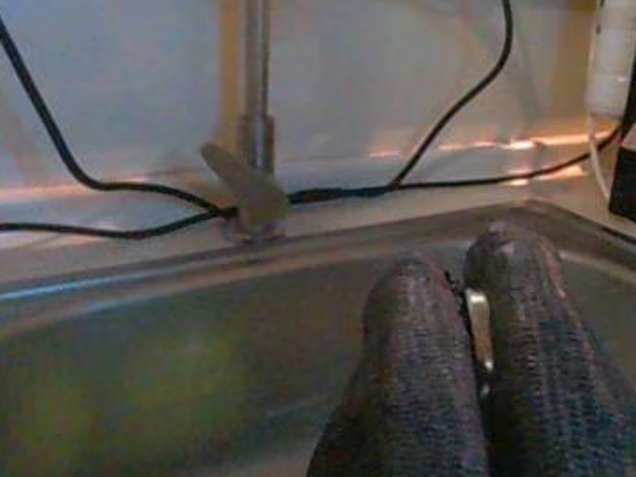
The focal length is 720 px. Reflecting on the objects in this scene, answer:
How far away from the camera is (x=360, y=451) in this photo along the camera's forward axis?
6.3 cm

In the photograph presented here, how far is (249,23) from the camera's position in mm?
468

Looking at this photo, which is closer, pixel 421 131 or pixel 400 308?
pixel 400 308

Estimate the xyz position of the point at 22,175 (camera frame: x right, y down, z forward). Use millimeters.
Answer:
(-191, -41, 494)

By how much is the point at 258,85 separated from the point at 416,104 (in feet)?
0.64

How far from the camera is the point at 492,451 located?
0.218ft

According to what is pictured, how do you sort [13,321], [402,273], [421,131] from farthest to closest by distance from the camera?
[421,131]
[13,321]
[402,273]

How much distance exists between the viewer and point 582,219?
1.901ft

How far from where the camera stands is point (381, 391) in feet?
0.22

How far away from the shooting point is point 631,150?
0.56m

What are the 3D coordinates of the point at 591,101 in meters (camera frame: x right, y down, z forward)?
(0.231, -0.117, 0.589)

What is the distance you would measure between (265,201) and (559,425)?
441mm

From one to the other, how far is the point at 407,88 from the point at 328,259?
18.8 cm

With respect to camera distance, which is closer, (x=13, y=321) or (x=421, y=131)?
(x=13, y=321)

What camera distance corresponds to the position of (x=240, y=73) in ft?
1.73

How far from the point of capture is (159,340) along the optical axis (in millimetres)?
472

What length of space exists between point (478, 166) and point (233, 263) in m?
0.29
